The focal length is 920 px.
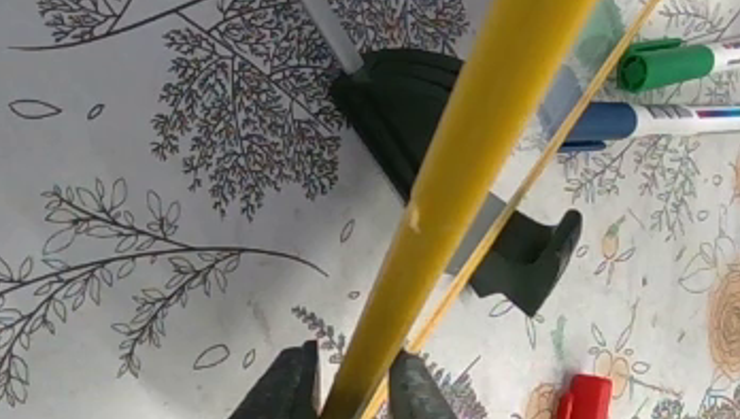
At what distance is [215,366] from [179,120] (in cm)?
5.0

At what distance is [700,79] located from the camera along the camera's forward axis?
31.1 centimetres

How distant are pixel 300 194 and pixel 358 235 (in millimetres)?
19

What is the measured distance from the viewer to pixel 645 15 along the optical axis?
0.281 m

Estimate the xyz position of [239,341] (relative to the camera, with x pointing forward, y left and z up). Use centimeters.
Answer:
(18.8, 2.7, -2.7)

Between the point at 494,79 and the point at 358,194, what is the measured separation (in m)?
0.149

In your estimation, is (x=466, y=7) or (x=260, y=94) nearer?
(x=260, y=94)

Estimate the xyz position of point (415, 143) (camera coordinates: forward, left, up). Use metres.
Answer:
(0.201, -0.010, 0.014)

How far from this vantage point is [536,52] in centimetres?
5.9

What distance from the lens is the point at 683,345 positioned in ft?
1.017

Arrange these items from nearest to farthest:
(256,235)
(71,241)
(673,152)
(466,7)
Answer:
(71,241) → (256,235) → (466,7) → (673,152)

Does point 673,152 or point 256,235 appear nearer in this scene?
point 256,235

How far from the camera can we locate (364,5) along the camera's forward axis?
21.1 centimetres

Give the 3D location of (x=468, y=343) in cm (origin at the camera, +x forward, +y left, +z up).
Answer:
(23.6, -2.6, -3.5)

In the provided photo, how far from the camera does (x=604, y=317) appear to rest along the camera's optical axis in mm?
278

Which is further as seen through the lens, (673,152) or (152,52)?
(673,152)

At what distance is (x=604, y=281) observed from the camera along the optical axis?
0.911ft

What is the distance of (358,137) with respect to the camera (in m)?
0.209

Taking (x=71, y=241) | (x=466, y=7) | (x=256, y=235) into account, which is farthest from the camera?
(x=466, y=7)

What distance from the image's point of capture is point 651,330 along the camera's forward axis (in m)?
0.296

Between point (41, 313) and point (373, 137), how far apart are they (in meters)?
0.081

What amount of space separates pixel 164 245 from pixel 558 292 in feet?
0.418

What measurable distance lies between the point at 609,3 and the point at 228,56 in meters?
0.135
